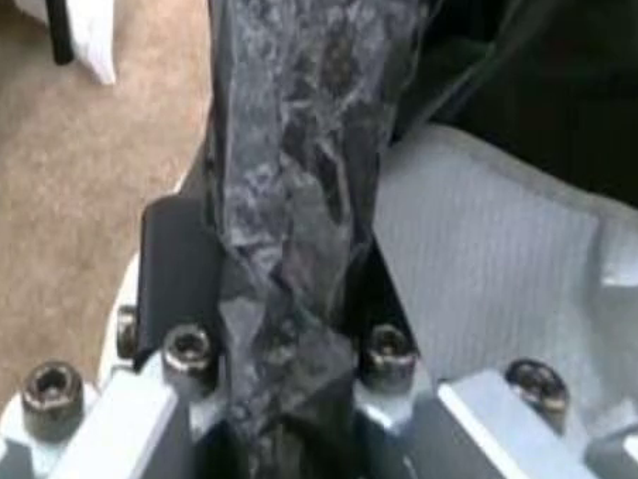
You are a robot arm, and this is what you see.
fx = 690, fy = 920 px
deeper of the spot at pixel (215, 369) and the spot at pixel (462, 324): the spot at pixel (462, 324)
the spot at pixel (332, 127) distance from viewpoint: 102 mm
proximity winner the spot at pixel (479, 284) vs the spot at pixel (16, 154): the spot at pixel (479, 284)
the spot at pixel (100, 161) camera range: 728 mm
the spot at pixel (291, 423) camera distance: 95 mm
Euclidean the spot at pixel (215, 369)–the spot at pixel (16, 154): 706 mm
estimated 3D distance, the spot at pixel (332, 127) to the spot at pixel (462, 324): 152 mm
